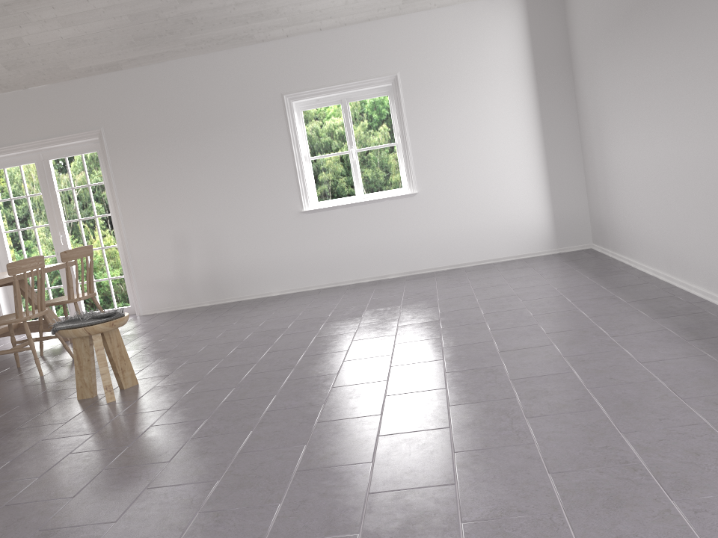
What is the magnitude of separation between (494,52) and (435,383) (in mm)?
4449

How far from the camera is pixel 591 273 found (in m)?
5.51

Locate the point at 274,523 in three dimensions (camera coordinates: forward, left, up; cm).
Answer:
(216, 27, -83)

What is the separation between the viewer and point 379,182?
7.17 meters

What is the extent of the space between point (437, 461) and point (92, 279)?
15.4 ft

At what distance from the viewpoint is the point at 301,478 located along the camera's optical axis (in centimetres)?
247

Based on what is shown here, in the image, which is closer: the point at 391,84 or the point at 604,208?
the point at 604,208

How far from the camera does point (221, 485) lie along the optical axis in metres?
2.53

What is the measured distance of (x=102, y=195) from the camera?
24.6 feet

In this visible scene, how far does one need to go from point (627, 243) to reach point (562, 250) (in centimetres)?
130

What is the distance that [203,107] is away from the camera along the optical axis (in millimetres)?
7035

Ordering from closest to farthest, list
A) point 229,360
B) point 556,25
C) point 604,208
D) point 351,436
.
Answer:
point 351,436
point 229,360
point 604,208
point 556,25

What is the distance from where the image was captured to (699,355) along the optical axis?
10.1 ft

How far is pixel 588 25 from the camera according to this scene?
5797mm

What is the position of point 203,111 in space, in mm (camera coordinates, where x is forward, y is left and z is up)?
(7041, 1652, 1668)

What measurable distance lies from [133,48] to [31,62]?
1.09 metres

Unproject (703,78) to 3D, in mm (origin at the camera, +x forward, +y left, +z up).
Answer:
(3671, -1908, 1055)

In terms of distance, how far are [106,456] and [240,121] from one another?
4.65m

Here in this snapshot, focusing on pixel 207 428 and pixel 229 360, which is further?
pixel 229 360

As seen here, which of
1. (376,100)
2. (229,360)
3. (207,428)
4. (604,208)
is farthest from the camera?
(376,100)

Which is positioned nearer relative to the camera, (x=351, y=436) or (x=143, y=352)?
(x=351, y=436)

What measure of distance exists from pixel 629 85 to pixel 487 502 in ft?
12.8

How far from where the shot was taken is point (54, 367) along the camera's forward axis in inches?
210
